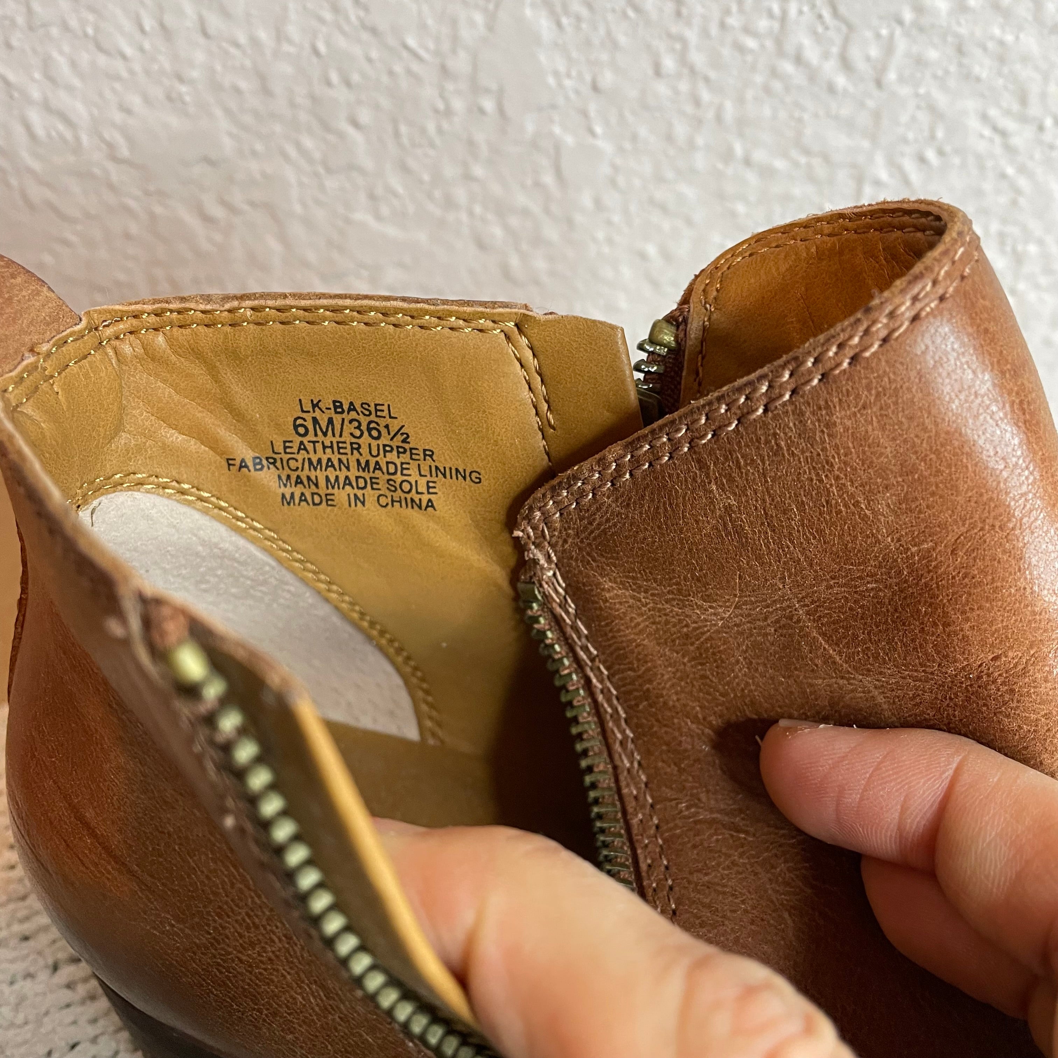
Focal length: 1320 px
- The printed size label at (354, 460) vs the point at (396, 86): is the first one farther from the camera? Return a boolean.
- false
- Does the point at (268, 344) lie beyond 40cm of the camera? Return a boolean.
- false
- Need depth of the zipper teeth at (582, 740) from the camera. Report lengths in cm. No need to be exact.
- 18cm, roughly.
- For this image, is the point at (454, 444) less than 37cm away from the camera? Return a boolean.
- true
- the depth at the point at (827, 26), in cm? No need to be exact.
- That's 22cm.
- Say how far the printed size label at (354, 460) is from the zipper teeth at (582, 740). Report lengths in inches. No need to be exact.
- approx 2in
